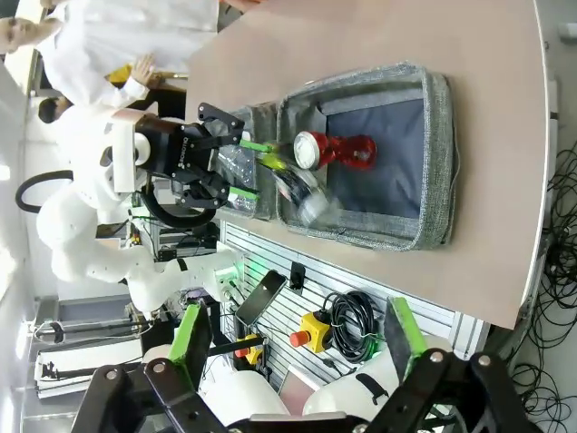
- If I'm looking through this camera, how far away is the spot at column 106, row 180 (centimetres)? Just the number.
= 37.5
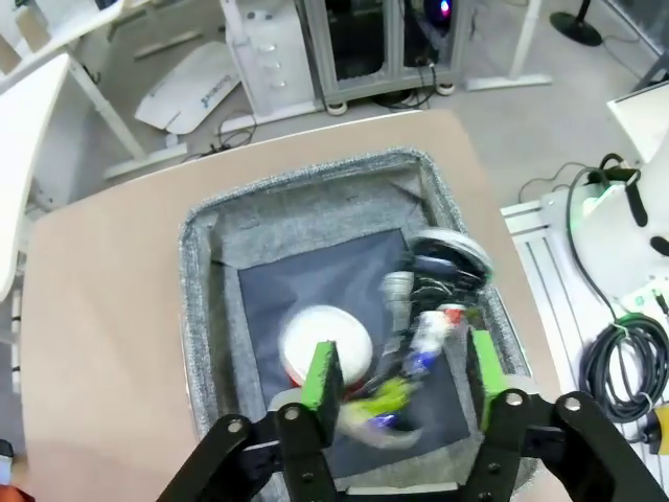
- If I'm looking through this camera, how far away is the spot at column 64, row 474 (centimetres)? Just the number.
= 29.3
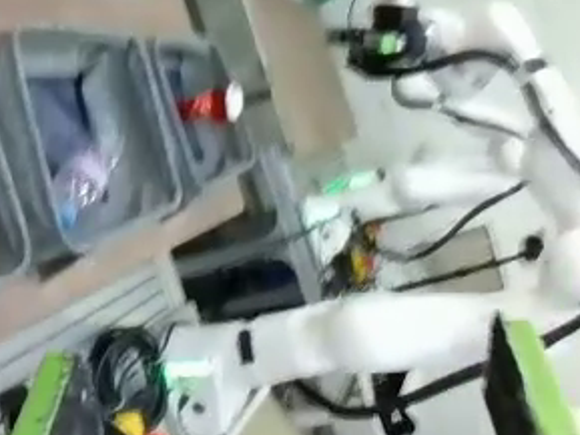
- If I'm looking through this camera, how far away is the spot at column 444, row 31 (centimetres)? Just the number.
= 114.5
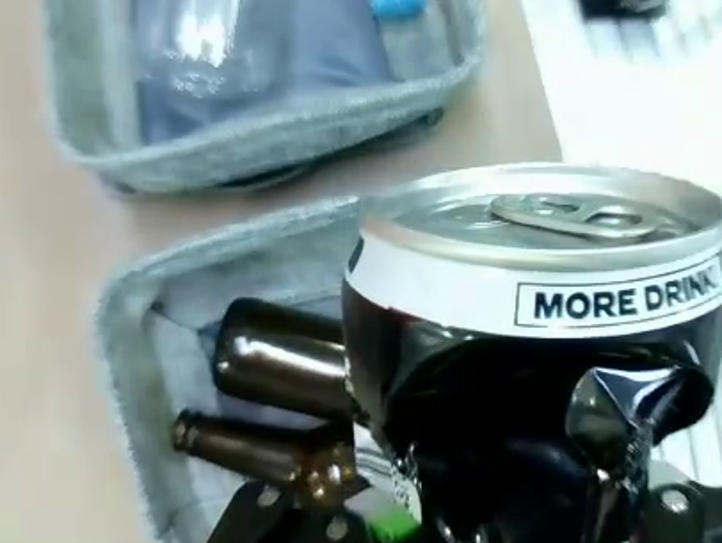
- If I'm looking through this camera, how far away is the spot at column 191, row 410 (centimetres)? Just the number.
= 34.3
